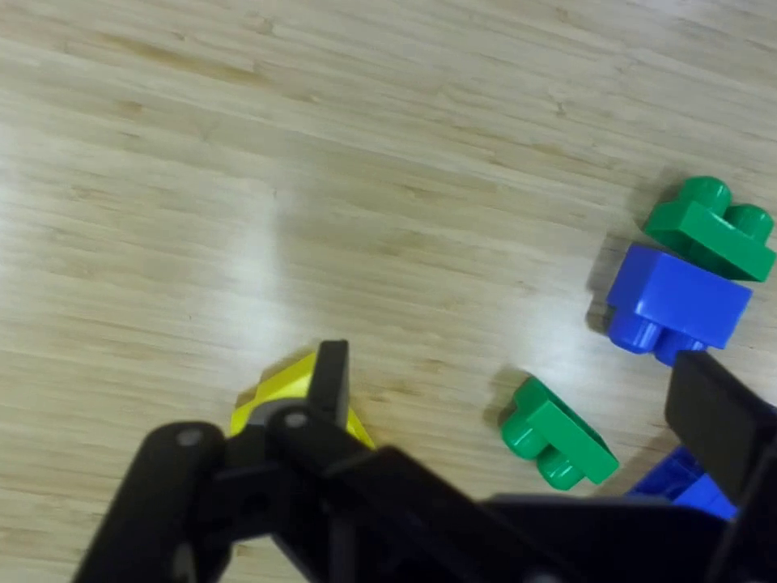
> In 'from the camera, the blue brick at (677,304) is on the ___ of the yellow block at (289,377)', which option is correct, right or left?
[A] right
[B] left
[A]
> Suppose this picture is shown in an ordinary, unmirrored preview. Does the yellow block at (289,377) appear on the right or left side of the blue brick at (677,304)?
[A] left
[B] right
[A]
